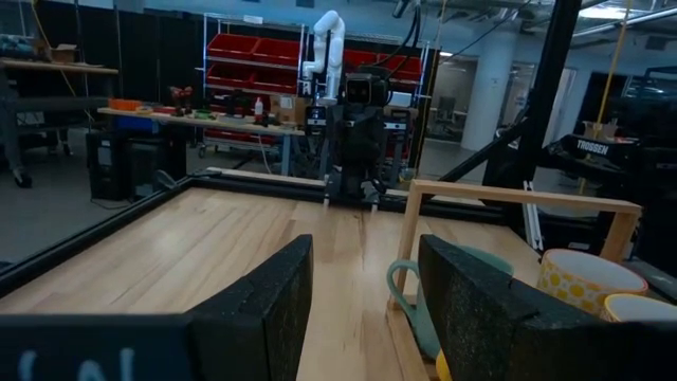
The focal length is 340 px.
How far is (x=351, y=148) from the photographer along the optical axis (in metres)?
0.716

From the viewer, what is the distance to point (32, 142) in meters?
3.476

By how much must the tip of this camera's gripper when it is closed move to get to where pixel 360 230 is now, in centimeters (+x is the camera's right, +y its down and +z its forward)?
(2.4, 4.6, 50.6)

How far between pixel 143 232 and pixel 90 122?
4095mm

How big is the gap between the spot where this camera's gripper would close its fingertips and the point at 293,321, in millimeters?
40

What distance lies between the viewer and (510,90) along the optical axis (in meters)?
4.208

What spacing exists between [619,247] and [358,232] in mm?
357

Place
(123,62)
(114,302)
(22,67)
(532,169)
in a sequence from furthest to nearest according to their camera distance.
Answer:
(123,62) → (22,67) → (532,169) → (114,302)

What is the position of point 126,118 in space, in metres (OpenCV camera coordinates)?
(-2.027, -0.716, 3.206)

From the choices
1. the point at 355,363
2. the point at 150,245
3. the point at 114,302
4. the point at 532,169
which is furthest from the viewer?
the point at 532,169

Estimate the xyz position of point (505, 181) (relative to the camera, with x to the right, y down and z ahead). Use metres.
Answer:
(0.402, -0.030, 0.835)

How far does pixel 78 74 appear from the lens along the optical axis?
357.9cm

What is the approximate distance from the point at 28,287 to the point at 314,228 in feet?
1.212

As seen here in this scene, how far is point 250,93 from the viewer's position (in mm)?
3676

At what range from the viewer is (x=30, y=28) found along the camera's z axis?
3.545 m

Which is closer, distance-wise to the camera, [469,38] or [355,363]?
[355,363]

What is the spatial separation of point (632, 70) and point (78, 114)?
6.301 m

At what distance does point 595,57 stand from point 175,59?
15.910 feet

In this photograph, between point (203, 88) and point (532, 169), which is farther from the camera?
point (203, 88)

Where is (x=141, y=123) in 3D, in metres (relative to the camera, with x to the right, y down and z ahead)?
(-1.897, -0.670, 3.228)

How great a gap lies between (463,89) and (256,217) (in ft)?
13.642

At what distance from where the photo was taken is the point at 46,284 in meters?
0.365

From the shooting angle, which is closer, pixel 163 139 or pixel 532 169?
pixel 532 169

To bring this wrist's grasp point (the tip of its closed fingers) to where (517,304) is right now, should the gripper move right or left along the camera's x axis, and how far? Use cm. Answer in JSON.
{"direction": "right", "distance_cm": 2.3}

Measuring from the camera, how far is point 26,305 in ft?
1.092

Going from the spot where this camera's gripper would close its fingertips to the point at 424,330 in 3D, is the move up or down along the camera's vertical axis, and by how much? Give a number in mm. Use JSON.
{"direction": "down", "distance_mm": 119}

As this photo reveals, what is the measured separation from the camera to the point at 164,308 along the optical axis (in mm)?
354
